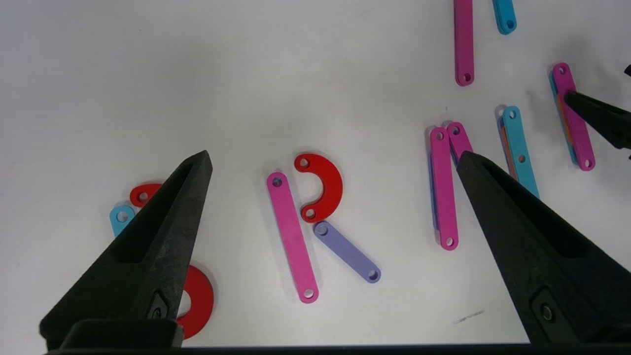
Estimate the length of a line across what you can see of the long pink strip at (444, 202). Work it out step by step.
Actual size ≈ 13.0 cm
Endpoints: (437, 127), (449, 250)
Apparent size = sqrt((449 - 437)^2 + (250 - 127)^2) = 124 px
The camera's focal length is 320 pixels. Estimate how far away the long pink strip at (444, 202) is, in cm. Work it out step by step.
Depth = focal length * actual size / apparent size = 320 * 13.0 / 124 = 33.5 cm
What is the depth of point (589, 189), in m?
0.378
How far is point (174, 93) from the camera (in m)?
0.298
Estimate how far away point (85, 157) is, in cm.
28.5
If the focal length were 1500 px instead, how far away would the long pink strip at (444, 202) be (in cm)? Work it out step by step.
Depth = focal length * actual size / apparent size = 1500 * 13.0 / 124 = 157.3 cm
